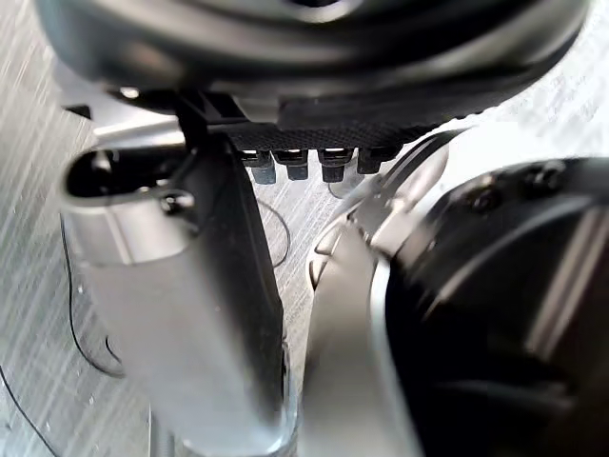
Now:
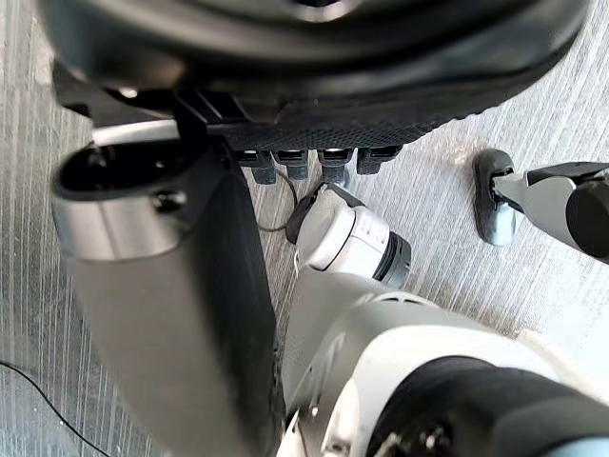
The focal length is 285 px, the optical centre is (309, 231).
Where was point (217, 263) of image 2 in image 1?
on the gripper
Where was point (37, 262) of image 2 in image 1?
[34, 224]
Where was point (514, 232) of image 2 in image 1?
hidden
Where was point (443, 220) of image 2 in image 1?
hidden
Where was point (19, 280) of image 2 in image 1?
[11, 235]
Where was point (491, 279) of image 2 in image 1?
hidden
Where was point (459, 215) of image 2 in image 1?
hidden
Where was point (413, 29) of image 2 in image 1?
on the gripper
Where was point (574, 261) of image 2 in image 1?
hidden
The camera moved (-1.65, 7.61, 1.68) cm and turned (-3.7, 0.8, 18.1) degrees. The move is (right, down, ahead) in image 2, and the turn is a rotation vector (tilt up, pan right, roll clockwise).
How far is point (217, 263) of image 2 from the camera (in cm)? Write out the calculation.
In image 1: it moves with the camera, so can't triangulate
Estimated depth: about 5.2 cm
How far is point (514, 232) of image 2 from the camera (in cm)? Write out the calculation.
In image 1: hidden, so can't triangulate
Estimated depth: about 60.5 cm
